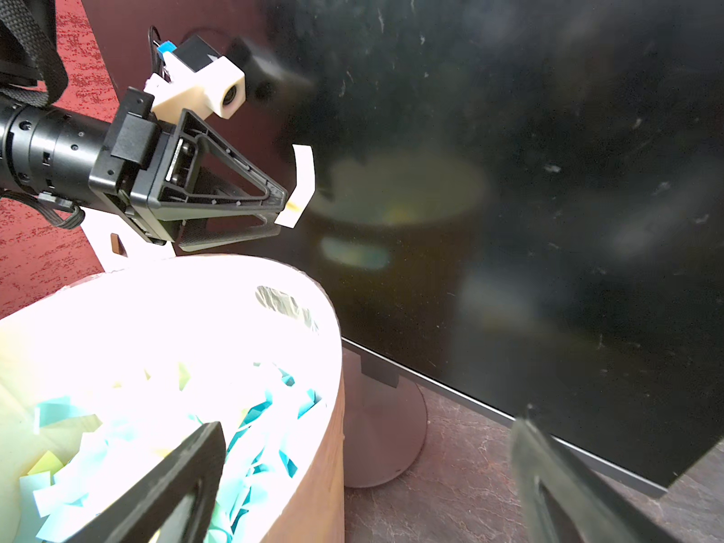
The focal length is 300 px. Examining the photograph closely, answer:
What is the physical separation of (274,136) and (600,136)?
0.761 feet

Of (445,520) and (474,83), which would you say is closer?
(474,83)

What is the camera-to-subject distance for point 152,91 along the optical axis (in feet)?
0.72

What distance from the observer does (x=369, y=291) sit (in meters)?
0.30

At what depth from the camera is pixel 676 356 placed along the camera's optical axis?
0.19 meters

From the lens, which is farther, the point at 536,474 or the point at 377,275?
the point at 377,275

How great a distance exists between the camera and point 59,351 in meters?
0.25

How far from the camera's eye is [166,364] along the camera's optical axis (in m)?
0.31

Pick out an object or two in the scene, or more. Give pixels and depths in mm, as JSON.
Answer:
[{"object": "narrow yellow sticky note", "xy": [303, 182], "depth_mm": 273}]

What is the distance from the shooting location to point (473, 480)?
0.40m

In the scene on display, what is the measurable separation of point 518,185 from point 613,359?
130 mm

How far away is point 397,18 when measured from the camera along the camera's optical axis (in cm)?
17.5

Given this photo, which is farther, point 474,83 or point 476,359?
point 476,359

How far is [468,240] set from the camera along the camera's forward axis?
0.22m

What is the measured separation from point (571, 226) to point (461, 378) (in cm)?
16.4

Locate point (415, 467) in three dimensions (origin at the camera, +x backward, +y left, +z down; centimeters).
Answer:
(-41.6, -7.2, 24.7)

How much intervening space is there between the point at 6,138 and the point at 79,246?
1.926ft

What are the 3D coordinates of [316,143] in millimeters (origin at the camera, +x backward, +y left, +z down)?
(-247, 37, -98)
